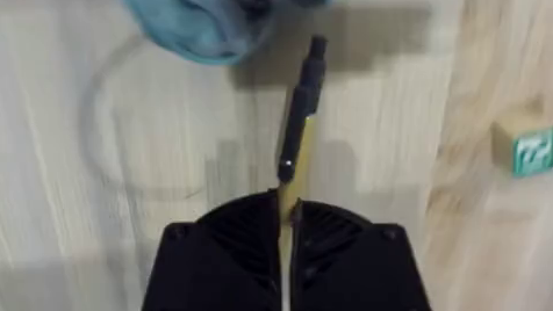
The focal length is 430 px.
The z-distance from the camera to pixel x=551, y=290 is 14.5 inches.
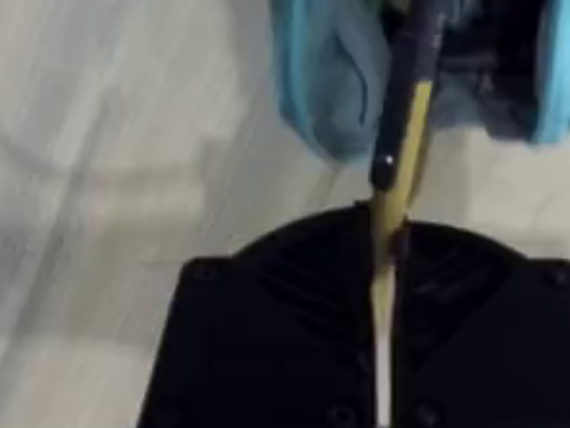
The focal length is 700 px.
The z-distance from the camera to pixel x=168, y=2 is 10.3 inches.
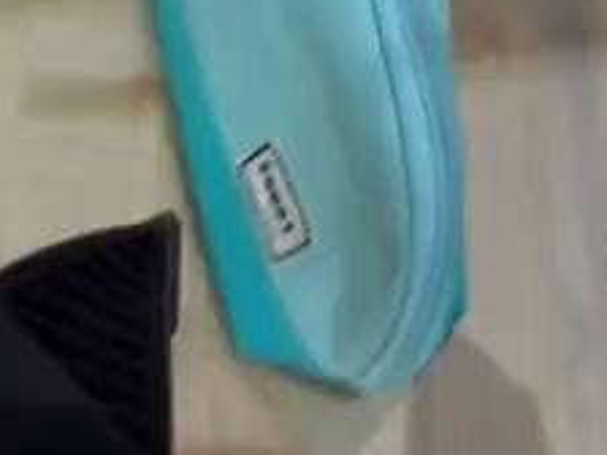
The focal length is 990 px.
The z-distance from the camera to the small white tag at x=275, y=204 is 11.0 inches.
